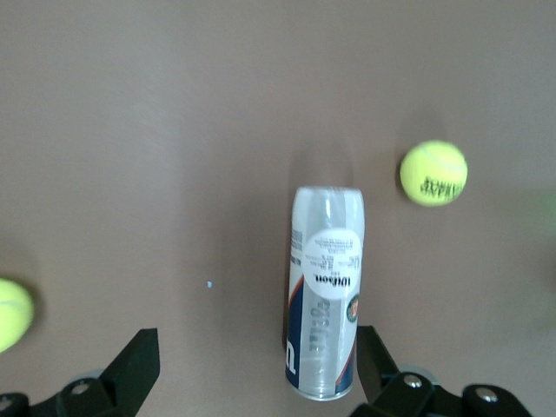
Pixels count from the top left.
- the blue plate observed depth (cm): Blue plate not visible.
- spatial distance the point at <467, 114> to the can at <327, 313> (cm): 30.0
